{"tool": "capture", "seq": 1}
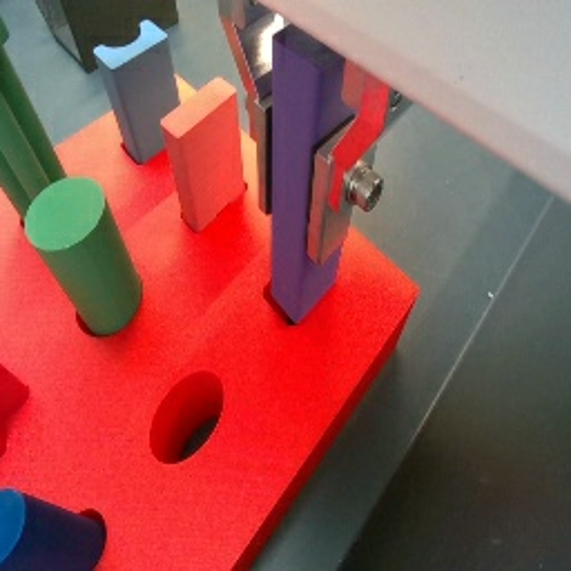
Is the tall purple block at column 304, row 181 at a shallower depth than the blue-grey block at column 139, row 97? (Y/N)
Y.
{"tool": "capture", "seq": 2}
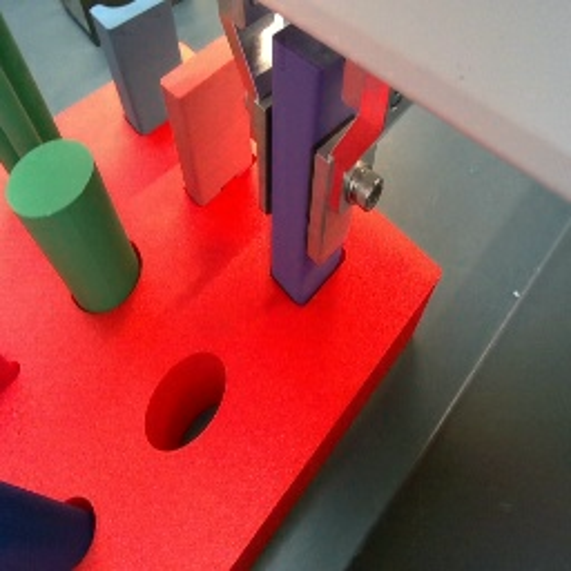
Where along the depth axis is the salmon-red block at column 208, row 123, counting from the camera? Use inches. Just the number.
6.6
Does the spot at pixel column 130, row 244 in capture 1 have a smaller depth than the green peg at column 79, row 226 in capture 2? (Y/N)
N.
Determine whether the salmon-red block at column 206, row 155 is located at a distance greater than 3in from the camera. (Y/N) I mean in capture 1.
Y.
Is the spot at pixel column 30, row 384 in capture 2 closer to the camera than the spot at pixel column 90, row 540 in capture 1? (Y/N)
N.
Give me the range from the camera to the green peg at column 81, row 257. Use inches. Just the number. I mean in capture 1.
5.6
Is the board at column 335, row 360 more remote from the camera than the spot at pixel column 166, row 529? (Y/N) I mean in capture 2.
Y.
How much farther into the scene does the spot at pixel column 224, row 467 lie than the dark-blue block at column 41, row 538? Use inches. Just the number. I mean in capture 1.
1.8
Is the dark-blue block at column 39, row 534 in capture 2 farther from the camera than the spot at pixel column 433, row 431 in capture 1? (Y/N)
N.
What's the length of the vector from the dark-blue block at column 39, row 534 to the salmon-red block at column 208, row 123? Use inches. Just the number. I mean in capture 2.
5.4
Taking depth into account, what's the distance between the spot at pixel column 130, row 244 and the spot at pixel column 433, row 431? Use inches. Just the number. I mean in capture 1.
7.5
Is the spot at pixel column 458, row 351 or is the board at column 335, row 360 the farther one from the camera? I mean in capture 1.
spot at pixel column 458, row 351
